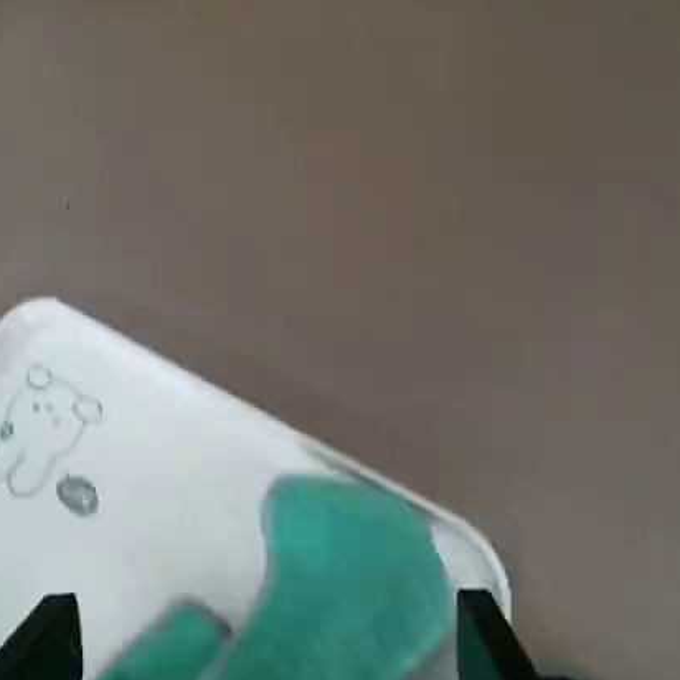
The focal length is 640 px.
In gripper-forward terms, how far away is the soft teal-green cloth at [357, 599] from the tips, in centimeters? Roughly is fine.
Something like 7 centimeters.
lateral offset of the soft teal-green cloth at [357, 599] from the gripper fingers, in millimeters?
26 millimeters right, more or less.
